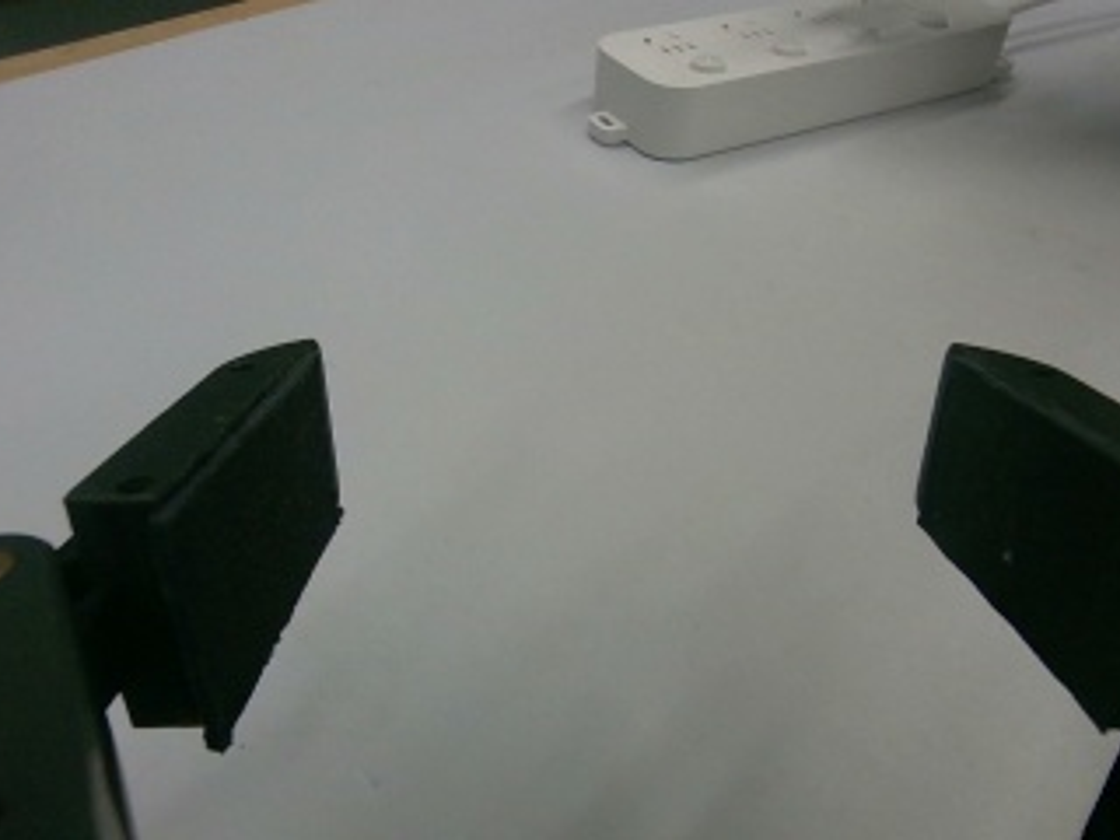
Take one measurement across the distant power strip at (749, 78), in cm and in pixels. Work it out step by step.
Physical size ≈ 20.2 cm
Opposite edges: (591, 106), (1006, 35)
Size in the image = √((1006 − 591)² + (106 − 35)²) = 421 px
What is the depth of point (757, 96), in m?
0.314
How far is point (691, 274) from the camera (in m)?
0.260
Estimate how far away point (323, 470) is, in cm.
10.0
